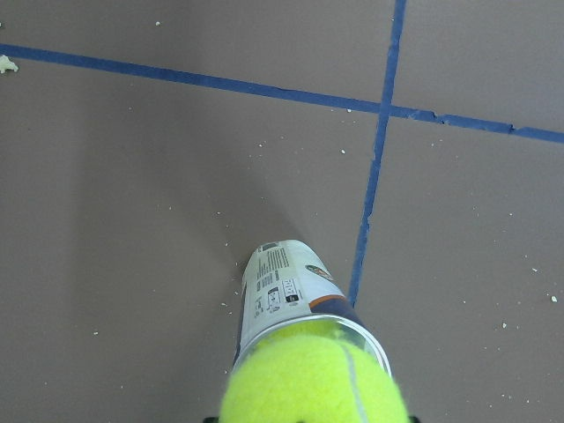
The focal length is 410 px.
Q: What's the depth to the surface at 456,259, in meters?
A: around 0.407 m
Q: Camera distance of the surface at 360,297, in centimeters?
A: around 40.6 cm
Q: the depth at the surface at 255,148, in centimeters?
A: around 38.0 cm
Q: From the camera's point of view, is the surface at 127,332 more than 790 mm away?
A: nope
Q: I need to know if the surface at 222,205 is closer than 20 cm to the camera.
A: nope
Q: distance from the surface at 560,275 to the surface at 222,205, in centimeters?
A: around 34.9 cm
